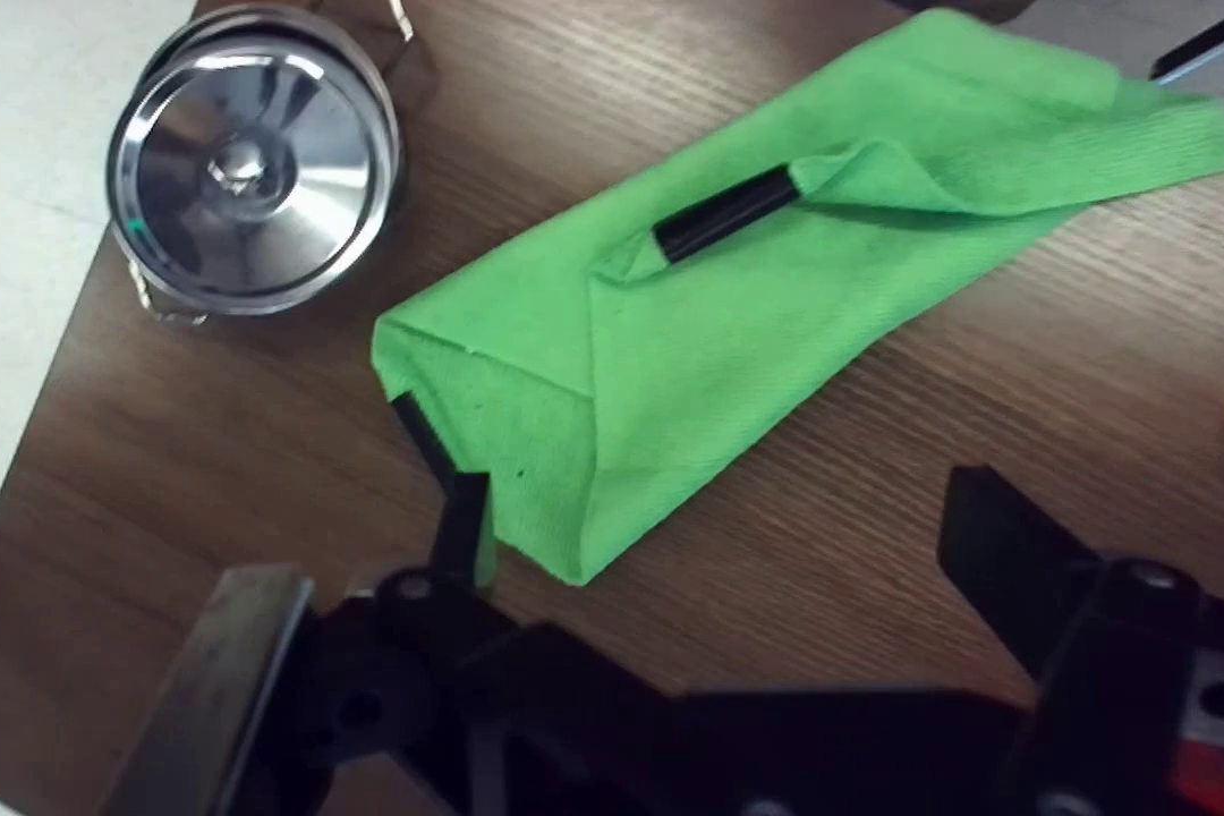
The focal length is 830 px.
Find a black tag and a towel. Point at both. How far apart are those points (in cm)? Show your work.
Black tag: at (728, 212), depth ≈ 27.6 cm
Towel: at (739, 329), depth ≈ 28.5 cm
Difference across the image ≈ 3.8 cm
Depth difference = 28.5 − 27.6 = 0.9 cm
Total distance = √(difference across the image² + depth difference²) = √(3.8² + 0.9²) = 3.9 cm
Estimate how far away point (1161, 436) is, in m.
0.288
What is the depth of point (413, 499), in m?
0.325
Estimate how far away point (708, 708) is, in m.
0.088
